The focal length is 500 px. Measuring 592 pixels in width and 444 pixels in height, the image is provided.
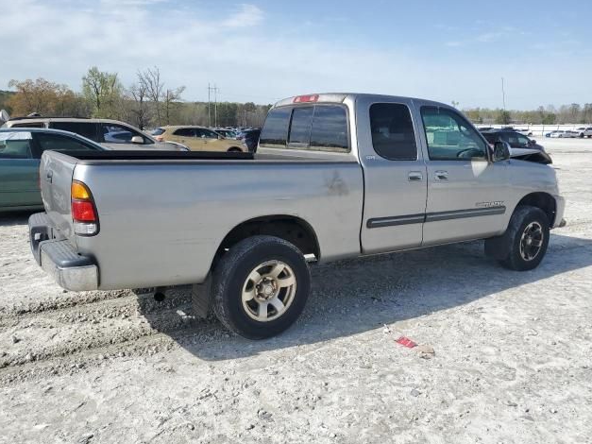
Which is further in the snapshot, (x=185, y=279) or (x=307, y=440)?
(x=185, y=279)

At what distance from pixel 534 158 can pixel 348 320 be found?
5868mm

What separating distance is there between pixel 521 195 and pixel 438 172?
1472 millimetres

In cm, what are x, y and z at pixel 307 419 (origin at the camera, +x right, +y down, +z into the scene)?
(7, 115, 288)

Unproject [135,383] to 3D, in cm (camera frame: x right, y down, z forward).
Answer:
(-105, 105, 325)

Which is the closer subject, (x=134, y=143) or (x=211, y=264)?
(x=211, y=264)

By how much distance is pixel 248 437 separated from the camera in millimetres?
2715

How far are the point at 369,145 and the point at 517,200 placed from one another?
2267mm

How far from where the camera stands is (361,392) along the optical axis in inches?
125

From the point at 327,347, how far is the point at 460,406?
110 cm

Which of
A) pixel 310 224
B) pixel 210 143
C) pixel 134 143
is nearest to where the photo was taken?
pixel 310 224

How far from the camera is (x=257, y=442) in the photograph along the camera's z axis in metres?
2.68

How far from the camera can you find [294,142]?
5158 millimetres

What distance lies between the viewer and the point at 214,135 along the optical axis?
2169 cm

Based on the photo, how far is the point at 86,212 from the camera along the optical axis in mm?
3113

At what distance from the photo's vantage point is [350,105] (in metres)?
4.43

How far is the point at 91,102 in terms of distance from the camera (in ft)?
231

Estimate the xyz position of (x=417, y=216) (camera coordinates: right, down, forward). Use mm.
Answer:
(1145, -49, 4657)

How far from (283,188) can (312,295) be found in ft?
5.06

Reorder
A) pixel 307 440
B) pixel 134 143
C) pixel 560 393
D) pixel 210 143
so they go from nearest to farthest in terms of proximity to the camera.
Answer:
1. pixel 307 440
2. pixel 560 393
3. pixel 134 143
4. pixel 210 143

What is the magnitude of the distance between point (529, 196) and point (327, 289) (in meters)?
2.78

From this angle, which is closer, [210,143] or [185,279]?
[185,279]

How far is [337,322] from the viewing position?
14.1 feet
